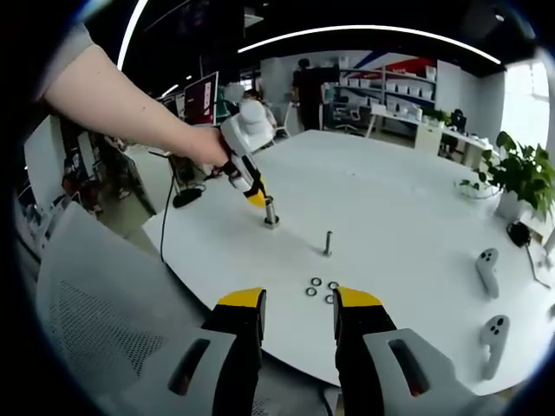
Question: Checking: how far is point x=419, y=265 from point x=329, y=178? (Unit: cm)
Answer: ~38.6 cm

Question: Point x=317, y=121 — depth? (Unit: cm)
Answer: ~340.0 cm

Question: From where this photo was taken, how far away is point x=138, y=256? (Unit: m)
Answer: ~0.319 m

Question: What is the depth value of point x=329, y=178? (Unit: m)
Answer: ~0.584 m

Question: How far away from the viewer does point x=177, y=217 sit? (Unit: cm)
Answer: ~46.7 cm

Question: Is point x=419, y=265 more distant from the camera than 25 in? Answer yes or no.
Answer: no

